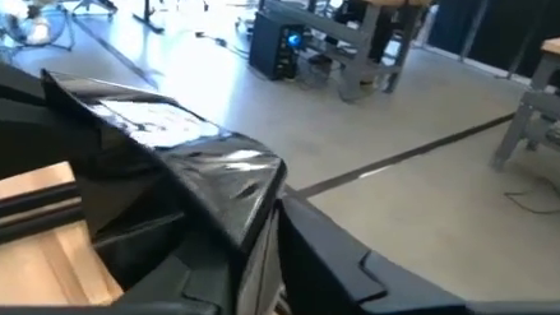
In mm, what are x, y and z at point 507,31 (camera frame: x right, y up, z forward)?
(2516, 1416, 4928)

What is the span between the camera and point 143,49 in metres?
3.87

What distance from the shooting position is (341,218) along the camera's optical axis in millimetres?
2148

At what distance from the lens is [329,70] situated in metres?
3.90

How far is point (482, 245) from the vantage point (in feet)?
7.20

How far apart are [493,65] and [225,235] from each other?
5691 mm

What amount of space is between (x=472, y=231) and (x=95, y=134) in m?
2.43

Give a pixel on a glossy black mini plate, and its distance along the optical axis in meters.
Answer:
[206,166], 0.108 meters

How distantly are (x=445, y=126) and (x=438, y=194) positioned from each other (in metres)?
1.07

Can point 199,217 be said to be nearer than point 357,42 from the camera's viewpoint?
Yes

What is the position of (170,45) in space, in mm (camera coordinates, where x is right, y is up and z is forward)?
(-1125, 1150, 4118)

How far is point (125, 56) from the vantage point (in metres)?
3.62

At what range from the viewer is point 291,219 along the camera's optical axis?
0.304ft

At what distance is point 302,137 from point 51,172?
227.0cm

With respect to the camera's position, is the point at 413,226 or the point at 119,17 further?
the point at 119,17

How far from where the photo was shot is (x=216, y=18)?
4912mm

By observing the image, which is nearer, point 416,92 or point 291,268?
point 291,268

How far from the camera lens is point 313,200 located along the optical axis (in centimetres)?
223.2
